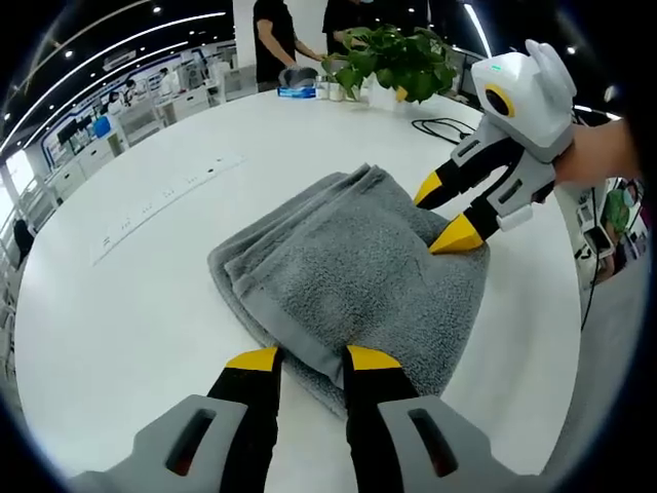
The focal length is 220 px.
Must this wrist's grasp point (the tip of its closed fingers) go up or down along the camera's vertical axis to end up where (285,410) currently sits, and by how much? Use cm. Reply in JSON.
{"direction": "down", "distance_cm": 5.1}

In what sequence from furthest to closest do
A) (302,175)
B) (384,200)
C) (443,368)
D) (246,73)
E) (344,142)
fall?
(246,73) > (344,142) > (302,175) > (384,200) > (443,368)

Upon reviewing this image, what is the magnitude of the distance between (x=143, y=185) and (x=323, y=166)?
338 millimetres

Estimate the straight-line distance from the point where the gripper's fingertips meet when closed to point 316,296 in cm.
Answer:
2.3

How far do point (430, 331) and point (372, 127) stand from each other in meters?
0.44

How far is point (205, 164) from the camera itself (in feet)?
1.02

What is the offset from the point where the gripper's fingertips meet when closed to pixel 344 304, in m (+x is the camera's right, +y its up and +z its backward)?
(0.016, 0.018, -0.003)

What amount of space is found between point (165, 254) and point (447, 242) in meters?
0.27

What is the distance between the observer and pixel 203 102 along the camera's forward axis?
1713 millimetres

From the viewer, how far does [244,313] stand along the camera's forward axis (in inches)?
5.40

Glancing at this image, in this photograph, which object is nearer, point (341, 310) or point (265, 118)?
point (341, 310)

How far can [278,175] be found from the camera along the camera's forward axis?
10.90 inches

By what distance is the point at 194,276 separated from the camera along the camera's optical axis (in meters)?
0.17

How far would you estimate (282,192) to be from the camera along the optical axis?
25.0cm

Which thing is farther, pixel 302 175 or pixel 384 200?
pixel 302 175

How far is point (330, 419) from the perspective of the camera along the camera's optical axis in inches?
4.18

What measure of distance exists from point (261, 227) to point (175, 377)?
142 millimetres

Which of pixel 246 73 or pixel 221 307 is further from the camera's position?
pixel 246 73

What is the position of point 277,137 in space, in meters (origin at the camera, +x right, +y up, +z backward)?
(-0.083, 0.216, -0.371)

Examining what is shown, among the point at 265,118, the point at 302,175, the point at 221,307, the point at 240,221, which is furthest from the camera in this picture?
the point at 265,118

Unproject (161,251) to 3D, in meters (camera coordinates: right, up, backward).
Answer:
(-0.175, -0.001, -0.192)

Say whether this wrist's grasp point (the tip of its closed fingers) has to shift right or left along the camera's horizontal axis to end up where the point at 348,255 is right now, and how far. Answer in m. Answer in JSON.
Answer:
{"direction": "right", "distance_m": 0.021}

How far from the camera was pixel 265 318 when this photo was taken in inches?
4.82

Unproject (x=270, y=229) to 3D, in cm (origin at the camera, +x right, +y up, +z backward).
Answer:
(-4.0, 1.6, -16.8)

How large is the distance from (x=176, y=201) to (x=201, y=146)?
0.675 feet

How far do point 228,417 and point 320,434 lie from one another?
0.09 metres

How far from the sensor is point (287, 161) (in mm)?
301
